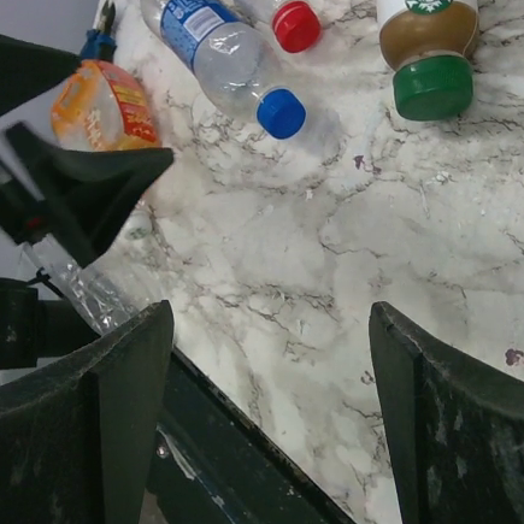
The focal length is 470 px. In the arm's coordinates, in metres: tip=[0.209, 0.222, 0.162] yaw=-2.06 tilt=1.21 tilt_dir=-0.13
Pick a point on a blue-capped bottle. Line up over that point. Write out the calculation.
Blue-capped bottle: at (231, 60)
Where the gripper would land: (466, 323)
Gap right in the picture ≈ -0.131 m
Gap up in the picture ≈ 0.191 m
Picture right, in the arm's axes = (cos(yaw), sin(yaw)) = (cos(-2.06), sin(-2.06)) = (-0.470, -0.883)
Picture up, in the arm's axes = (-sin(yaw), cos(yaw)) = (0.883, -0.470)
Move = gap right · picture right + gap up · picture up = -0.131 · (-0.470, -0.883) + 0.191 · (0.883, -0.470) = (0.230, 0.026) m
New position = tip + move = (0.209, 0.222) + (0.230, 0.026) = (0.439, 0.248) m
Length of the move = √(0.230² + 0.026²) = 0.231 m
Lined up before moving (within 0.02 m)? 0.231 ≥ 0.02, so no
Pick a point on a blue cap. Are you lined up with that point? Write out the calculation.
Blue cap: at (280, 109)
Where the gripper would land: (466, 323)
Gap right in the picture ≈ -0.093 m
Gap up in the picture ≈ 0.142 m
Picture right, in the arm's axes = (cos(yaw), sin(yaw)) = (cos(-2.06), sin(-2.06)) = (-0.470, -0.883)
Picture up, in the arm's axes = (-sin(yaw), cos(yaw)) = (0.883, -0.470)
Move = gap right · picture right + gap up · picture up = -0.093 · (-0.470, -0.883) + 0.142 · (0.883, -0.470) = (0.169, 0.015) m
New position = tip + move = (0.209, 0.222) + (0.169, 0.015) = (0.378, 0.237) m
Length of the move = √(0.169² + 0.015²) = 0.170 m
Lined up (within 0.02 m)? 0.170 ≥ 0.02, so no
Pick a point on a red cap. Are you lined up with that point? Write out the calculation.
Red cap: at (296, 24)
Where the gripper would land: (466, 323)
Gap right in the picture ≈ -0.083 m
Gap up in the picture ≈ 0.205 m
Picture right, in the arm's axes = (cos(yaw), sin(yaw)) = (cos(-2.06), sin(-2.06)) = (-0.470, -0.883)
Picture up, in the arm's axes = (-sin(yaw), cos(yaw)) = (0.883, -0.470)
Move = gap right · picture right + gap up · picture up = -0.083 · (-0.470, -0.883) + 0.205 · (0.883, -0.470) = (0.220, -0.023) m
New position = tip + move = (0.209, 0.222) + (0.220, -0.023) = (0.429, 0.199) m
Length of the move = √(0.220² + (-0.023)²) = 0.221 m
Lined up (within 0.02 m)? 0.221 ≥ 0.02, so no
